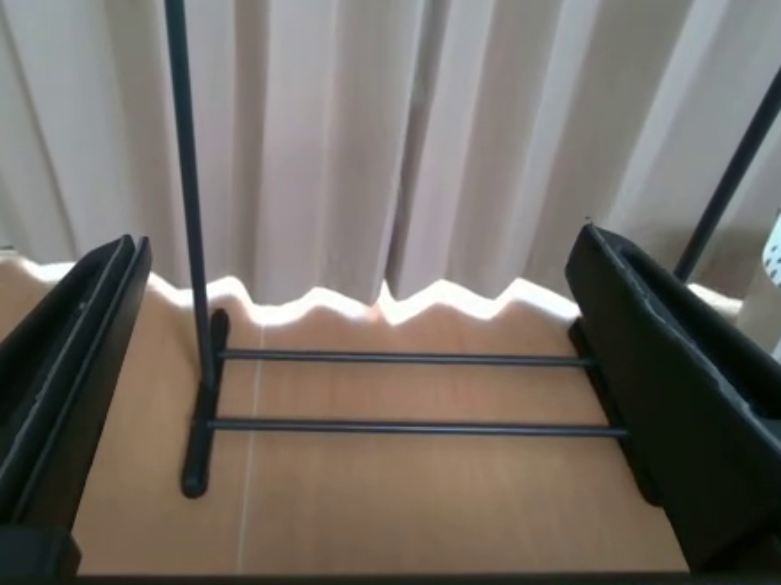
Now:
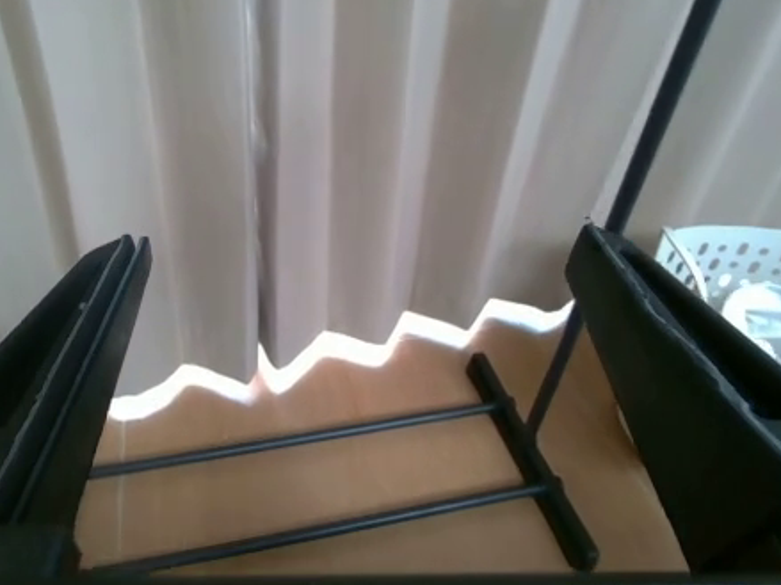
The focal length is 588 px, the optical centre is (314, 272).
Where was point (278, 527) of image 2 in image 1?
[384, 419]
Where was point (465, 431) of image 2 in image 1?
[559, 376]
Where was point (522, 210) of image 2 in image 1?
[642, 187]
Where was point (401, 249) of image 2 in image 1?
[523, 208]
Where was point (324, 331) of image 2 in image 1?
[441, 279]
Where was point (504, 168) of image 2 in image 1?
[630, 142]
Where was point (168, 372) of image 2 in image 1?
[304, 291]
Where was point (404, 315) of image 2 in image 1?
[515, 276]
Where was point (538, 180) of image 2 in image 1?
[661, 160]
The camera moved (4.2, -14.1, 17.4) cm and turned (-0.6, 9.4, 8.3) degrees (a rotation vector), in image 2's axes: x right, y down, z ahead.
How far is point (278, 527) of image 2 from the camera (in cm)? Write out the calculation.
Same point in image 1: (384, 419)
Lens distortion: small
Corrected for the turn = (384, 419) rotated by (0.6, -9.4, -8.3) degrees = (307, 407)
Shift in y = 407 - 527 = -120 px
Pixels from centre = 407 - 272 = 135 px
Depth = (focal length · move down - pixels from centre · move ahead) / shift = (588 · (-14.1) - 135 · 17.4) / (-120) = (-8290.8 - 2349) / (-120) = -10639.8 / (-120) = 88.7 cm
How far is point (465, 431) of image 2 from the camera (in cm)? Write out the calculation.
Same point in image 1: (559, 376)
Lens distortion: small
Corrected for the turn = (559, 376) rotated by (0.6, -9.4, -8.3) degrees = (463, 337)
Shift in y = 337 - 431 = -94 px
Pixels from centre = 337 - 272 = 65 px
Depth = (focal length · move down - pixels from centre · move ahead) / shift = (588 · (-14.1) - 65 · 17.4) / (-94) = (-8290.8 - 1131) / (-94) = -9421.8 / (-94) = 100.2 cm
